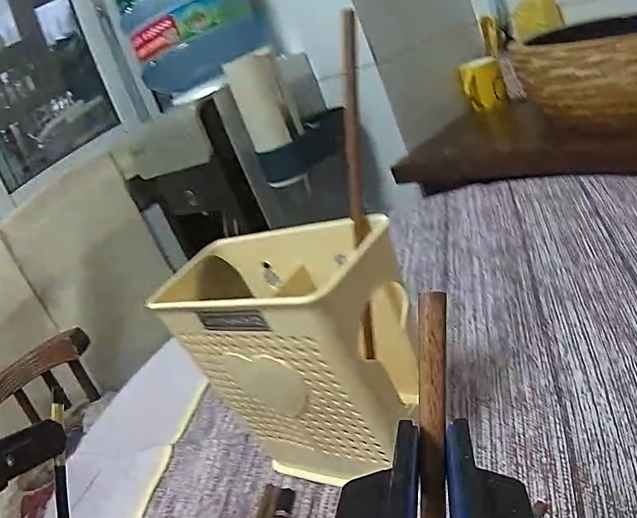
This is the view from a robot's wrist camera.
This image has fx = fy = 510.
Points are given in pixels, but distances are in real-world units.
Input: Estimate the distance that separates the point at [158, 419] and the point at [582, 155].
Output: 62.7 centimetres
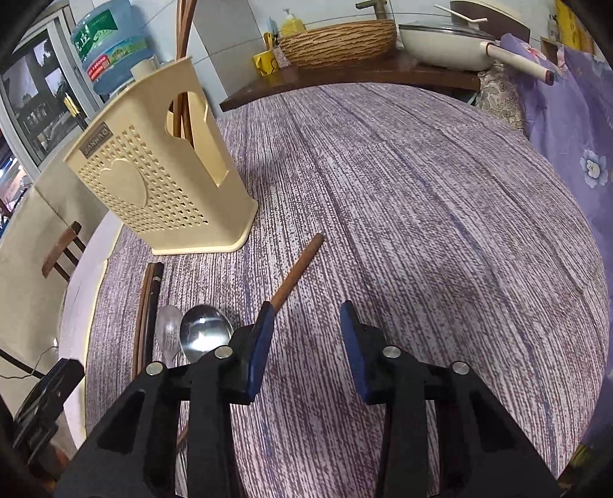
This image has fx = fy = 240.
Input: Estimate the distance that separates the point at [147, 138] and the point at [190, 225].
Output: 8.7 centimetres
